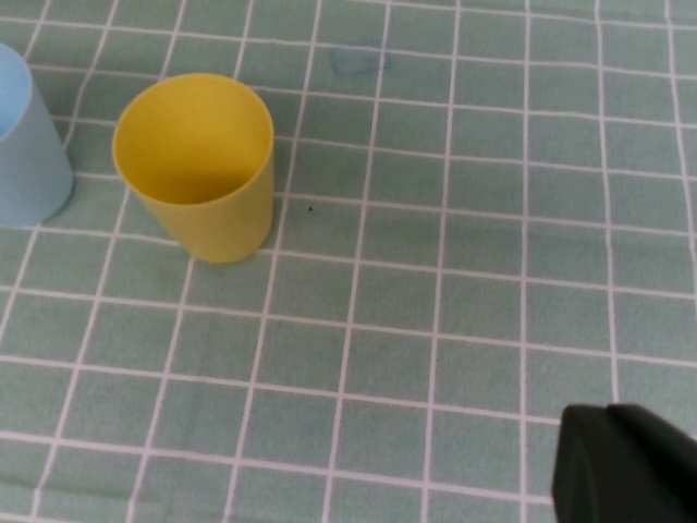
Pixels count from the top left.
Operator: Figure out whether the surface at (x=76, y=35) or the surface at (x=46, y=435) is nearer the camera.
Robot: The surface at (x=46, y=435).
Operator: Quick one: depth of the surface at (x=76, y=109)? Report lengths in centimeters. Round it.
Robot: 44 centimeters.
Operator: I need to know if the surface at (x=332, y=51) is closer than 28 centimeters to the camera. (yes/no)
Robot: No.
